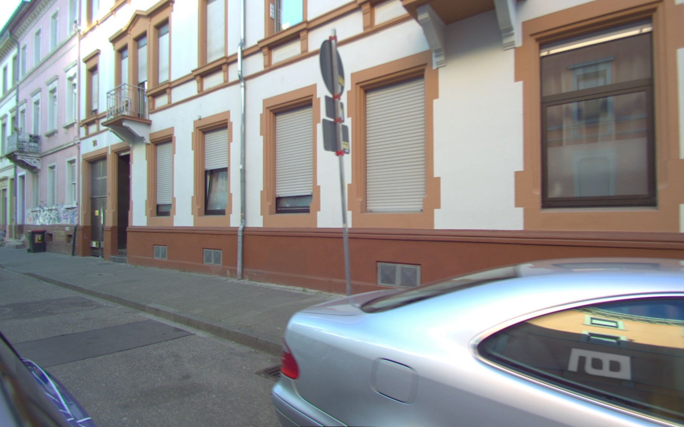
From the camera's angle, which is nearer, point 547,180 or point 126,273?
point 547,180

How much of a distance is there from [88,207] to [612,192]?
657 inches

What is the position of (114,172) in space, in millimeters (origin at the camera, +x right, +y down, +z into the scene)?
(-7954, -1373, 12698)

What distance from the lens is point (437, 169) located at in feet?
18.2

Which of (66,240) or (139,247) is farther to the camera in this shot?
(66,240)

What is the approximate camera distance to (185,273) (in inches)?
372

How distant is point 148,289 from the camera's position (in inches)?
434

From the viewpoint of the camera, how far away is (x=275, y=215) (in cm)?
767

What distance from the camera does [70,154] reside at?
1520 cm

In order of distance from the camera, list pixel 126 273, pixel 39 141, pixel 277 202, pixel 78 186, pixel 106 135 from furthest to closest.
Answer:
pixel 39 141
pixel 78 186
pixel 106 135
pixel 126 273
pixel 277 202

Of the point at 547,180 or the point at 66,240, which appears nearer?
the point at 547,180

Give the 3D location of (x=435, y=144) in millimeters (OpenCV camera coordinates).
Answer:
(1541, -1037, 5560)

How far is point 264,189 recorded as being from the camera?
7910 mm

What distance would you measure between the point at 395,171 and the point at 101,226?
12.6 metres

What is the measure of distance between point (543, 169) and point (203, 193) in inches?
316

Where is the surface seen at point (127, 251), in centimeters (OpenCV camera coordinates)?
(-726, 133, 1232)

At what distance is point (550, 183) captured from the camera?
4.81m

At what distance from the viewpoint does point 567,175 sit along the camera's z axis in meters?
4.78

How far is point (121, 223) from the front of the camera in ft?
42.2

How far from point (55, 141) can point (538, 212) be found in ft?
65.1

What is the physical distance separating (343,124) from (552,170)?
120 inches

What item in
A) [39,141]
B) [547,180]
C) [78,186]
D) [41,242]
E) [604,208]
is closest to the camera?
[604,208]

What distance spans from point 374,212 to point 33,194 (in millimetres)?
20434
